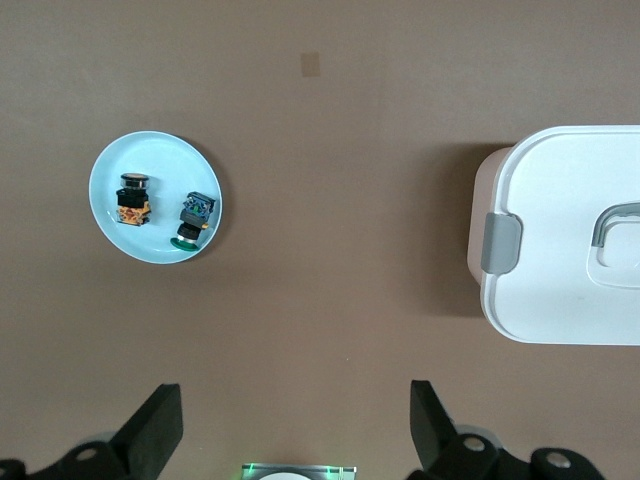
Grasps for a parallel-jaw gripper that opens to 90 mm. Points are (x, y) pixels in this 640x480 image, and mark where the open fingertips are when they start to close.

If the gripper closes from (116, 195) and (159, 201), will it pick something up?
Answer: Yes

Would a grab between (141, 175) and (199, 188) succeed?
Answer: No

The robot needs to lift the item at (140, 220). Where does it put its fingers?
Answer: [[110, 195], [165, 202]]

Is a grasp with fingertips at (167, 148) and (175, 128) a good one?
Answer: Yes

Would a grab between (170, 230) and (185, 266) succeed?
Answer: Yes

